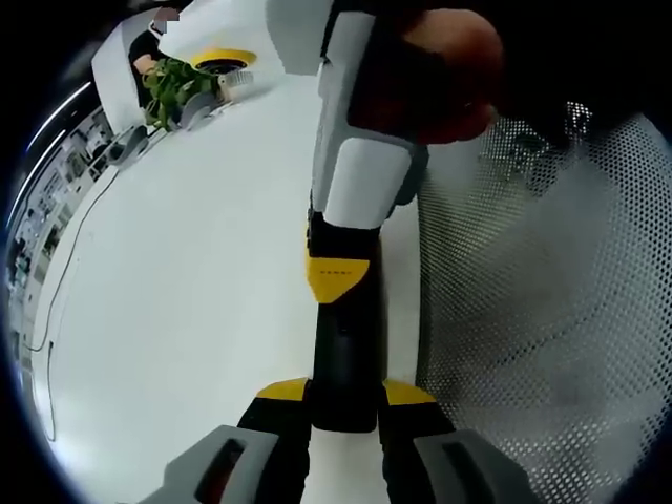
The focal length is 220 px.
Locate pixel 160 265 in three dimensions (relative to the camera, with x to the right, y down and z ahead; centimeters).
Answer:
(-18.6, -0.4, 16.3)

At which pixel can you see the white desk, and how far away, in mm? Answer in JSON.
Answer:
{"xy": [189, 273], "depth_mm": 158}

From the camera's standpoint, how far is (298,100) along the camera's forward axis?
36.0cm

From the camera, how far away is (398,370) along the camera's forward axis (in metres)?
0.12

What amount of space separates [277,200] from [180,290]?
4.82 inches

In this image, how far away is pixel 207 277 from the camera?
15.6cm

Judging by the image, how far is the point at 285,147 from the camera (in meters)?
0.25

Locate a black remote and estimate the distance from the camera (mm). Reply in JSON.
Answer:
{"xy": [344, 357], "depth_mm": 113}

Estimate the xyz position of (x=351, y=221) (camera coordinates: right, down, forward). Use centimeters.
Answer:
(0.1, -1.4, 6.2)

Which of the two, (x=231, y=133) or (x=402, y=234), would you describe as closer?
(x=402, y=234)

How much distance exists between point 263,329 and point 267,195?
0.13 meters

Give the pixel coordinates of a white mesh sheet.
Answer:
(536, 315)

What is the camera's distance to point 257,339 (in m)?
0.13

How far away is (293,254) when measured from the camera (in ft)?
0.54

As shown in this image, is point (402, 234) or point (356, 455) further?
point (402, 234)

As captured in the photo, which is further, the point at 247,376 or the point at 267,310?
the point at 267,310

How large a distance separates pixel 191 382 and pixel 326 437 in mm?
101

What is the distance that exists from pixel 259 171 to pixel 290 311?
0.564 feet

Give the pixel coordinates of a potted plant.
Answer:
(173, 84)

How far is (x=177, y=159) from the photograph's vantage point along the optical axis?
274 mm

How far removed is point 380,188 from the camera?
0.05 metres
